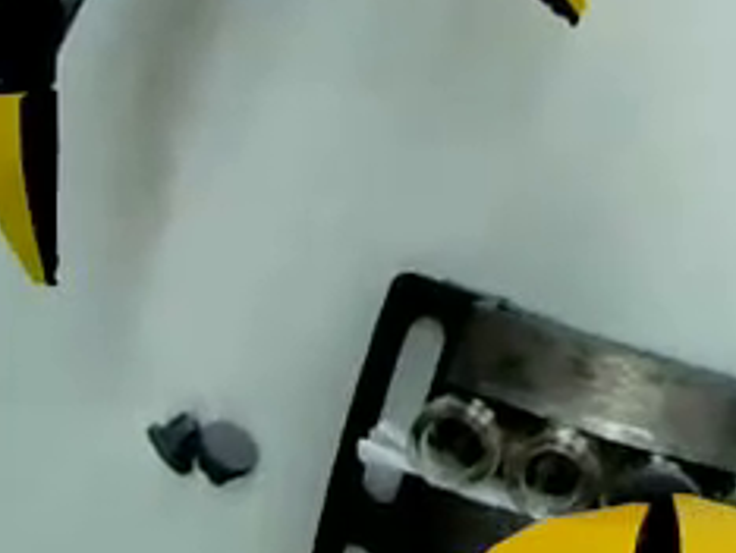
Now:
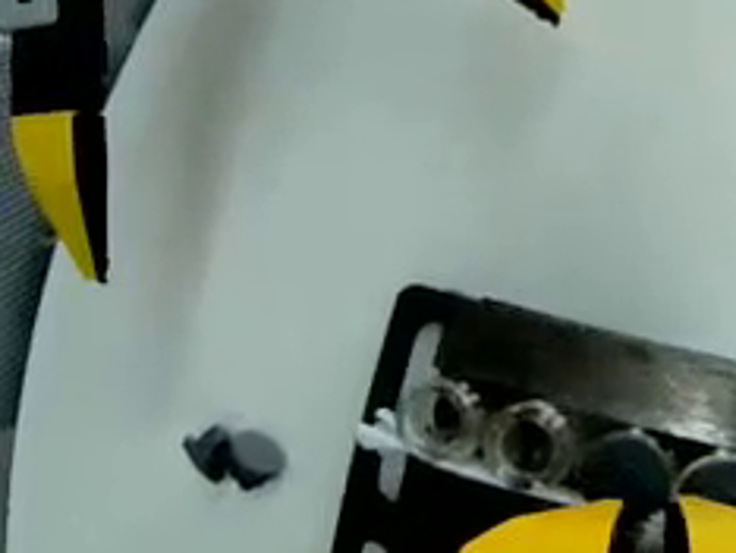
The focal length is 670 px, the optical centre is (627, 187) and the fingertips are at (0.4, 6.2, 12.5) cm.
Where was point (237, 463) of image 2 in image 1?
[207, 455]
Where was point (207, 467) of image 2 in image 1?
[174, 458]
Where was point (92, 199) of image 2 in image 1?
[41, 189]
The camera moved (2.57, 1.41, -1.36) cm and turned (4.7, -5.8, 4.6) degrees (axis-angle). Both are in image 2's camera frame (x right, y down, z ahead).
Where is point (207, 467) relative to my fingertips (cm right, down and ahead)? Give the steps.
Match in image 1: (174, 458)
Lens distortion: too large to triangulate
Estimated depth ≈ 17.3 cm
Right of the camera ≈ -13.7 cm
Down from the camera ≈ 9.1 cm
From the fingertips = (right, down, depth) − fingertips = (-13.7, 9.1, 17.3) − (0.4, 6.2, 12.5) = (-14.1, 2.9, 4.8) cm
Is that point where the fingertips would close? no
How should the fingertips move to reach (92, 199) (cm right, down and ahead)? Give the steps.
Match in image 1: (41, 189)
Lens distortion: large, but it has little effect on this depth
Without the rotation = (41, 189) rotated by (-4.7, 5.8, -4.6) degrees = (152, 283)
Disparity in y = 283 − 199 = 84 px
Pixels from centre = 283 − 187 = 96 px
Depth = (focal length × move down − pixels from centre × move ahead) ÷ disparity = (670 × 1.41 − 96 × (-1.36)) ÷ 84 = (944.7 − (-130.56)) ÷ 84 = 1075.26 ÷ 84 = 12.8 cm
Right of the camera ≈ -13.4 cm
Down from the camera ≈ 0.3 cm
From the fingertips = (right, down, depth) − fingertips = (-13.4, 0.3, 12.8) − (0.4, 6.2, 12.5) = (-13.8, -5.9, 0.3) cm
Is that point where the fingertips would close? no
